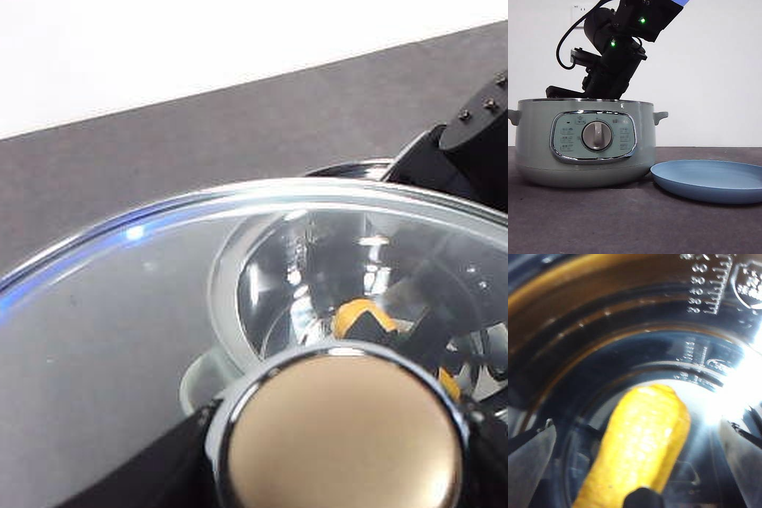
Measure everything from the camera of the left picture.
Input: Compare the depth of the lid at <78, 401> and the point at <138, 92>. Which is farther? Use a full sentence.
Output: As for the lid at <78, 401> and the point at <138, 92>, the farther away is the point at <138, 92>.
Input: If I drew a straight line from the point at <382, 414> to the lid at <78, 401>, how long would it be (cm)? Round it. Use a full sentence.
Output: The distance of the point at <382, 414> from the lid at <78, 401> is about 11 cm.
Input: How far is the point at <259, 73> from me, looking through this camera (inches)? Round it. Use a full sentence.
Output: The distance between the lens and the point at <259, 73> is 35 in.
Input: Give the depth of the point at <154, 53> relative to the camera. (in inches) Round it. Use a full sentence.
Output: Seen from the camera, the point at <154, 53> lies at a depth of 32 in.
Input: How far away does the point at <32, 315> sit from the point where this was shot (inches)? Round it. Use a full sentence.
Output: From the viewpoint of this photo, the point at <32, 315> is 7 in away.
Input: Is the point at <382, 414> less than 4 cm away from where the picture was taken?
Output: No
